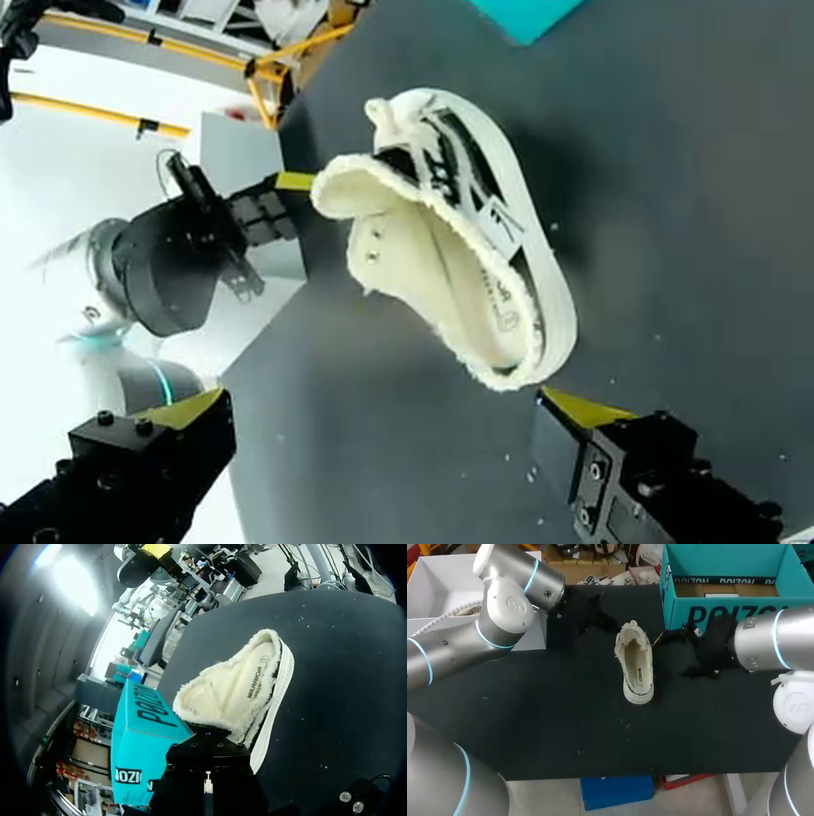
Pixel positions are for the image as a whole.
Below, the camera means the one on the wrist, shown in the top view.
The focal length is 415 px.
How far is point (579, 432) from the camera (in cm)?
7.4
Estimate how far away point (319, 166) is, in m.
0.535
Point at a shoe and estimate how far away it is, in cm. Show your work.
Location: (452, 261)
Edge pixels: (364, 292), (530, 199)
Size in pixels = sqrt((530 - 364)^2 + (292 - 199)^2) = 190 px
Real size ≈ 12.6 cm
Depth = focal length * real size / size in pixels = 415 * 12.6 / 190 = 27.5 cm
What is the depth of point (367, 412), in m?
0.399
